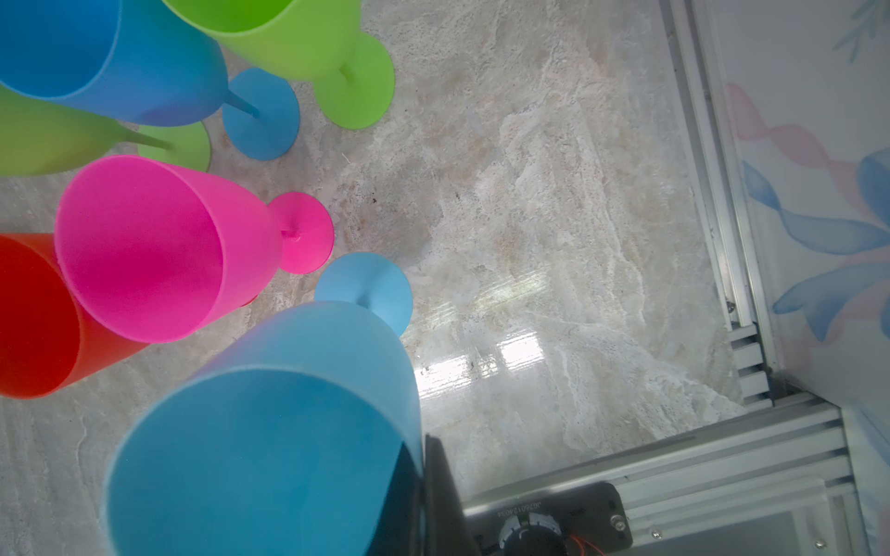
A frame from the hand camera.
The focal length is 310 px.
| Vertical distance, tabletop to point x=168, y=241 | 11.9 cm |
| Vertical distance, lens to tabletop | 30.0 cm |
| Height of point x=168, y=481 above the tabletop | 23.0 cm |
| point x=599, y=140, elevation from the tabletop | 0.0 cm |
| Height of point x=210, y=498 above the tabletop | 22.1 cm |
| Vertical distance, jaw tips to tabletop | 21.7 cm |
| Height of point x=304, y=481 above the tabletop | 19.7 cm |
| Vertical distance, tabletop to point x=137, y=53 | 15.8 cm |
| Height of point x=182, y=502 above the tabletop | 22.7 cm |
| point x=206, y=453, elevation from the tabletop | 21.8 cm |
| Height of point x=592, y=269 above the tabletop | 0.0 cm |
